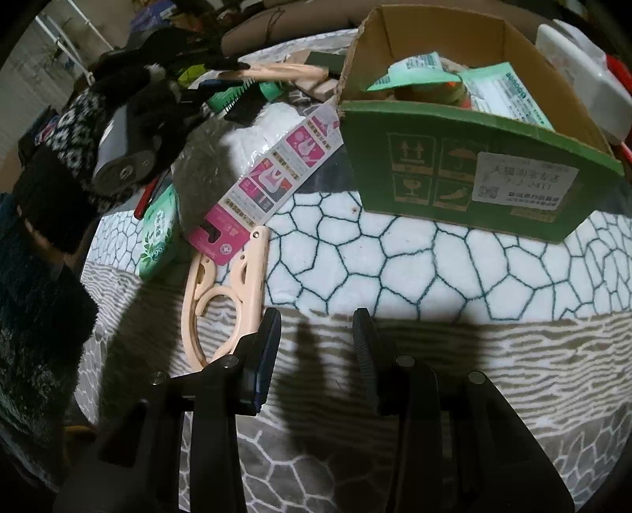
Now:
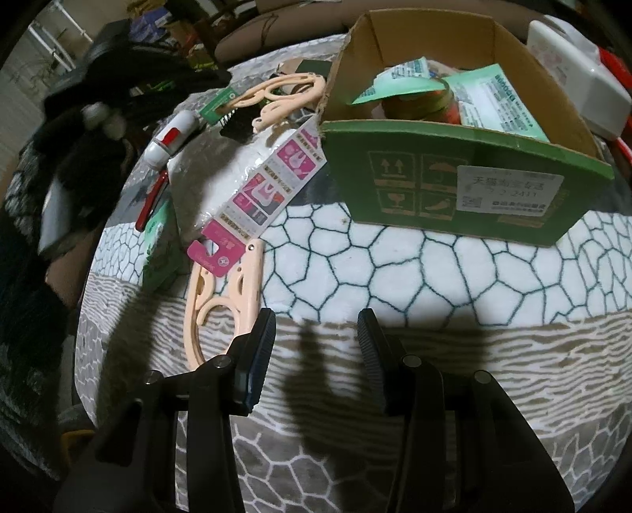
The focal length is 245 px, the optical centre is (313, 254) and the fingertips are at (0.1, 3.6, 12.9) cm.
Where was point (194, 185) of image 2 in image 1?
[197, 171]
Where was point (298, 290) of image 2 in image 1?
[305, 279]
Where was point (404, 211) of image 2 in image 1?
[418, 200]
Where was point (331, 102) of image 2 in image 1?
[348, 84]
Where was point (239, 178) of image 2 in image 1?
[244, 164]
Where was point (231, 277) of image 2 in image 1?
[233, 265]
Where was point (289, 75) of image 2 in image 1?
[297, 65]
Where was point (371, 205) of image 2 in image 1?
[384, 192]
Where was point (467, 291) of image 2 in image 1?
[479, 284]
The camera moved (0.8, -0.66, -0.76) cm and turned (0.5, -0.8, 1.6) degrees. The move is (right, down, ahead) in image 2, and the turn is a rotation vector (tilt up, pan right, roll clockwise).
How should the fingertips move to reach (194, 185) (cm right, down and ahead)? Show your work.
Same point in image 1: (197, 171)
Lens distortion: too large to triangulate
Estimated depth ~ 24.2 cm
Right of the camera ~ -13.3 cm
Down from the camera ~ -7.7 cm
From the fingertips = (right, down, depth) - fingertips = (-13.3, -7.7, 24.2) - (0.1, 3.6, 12.9) = (-13.4, -11.3, 11.3) cm
If I closed now, would that point be between the fingertips? no
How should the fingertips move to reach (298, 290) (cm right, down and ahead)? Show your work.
Same point in image 1: (305, 279)
Lens distortion: small
With the camera's turn undone = (305, 279) rotated by (-0.5, 0.8, -1.6) degrees = (309, 281)
Parallax in x = 309 - 298 = 11 px
Pixels from centre = 309 - 313 = -4 px
Depth = (focal length * move right - pixels from centre * move ahead) / parallax = (245 * 0.8 - (-4) * (-0.76)) / 11 = (196 - 3.04) / 11 = 192.96 / 11 = 17.5 cm
Right of the camera = (x - centre x) * depth / focal length = (298 - 313) * 17.5 / 245 = -1.1 cm
Down from the camera = (y - centre y) * depth / focal length = (290 - 254) * 17.5 / 245 = 2.6 cm
From the fingertips = (right, down, depth) - fingertips = (-1.1, 2.6, 17.5) - (0.1, 3.6, 12.9) = (-1.2, -1.0, 4.6) cm
If I closed now, would that point be between the fingertips? no
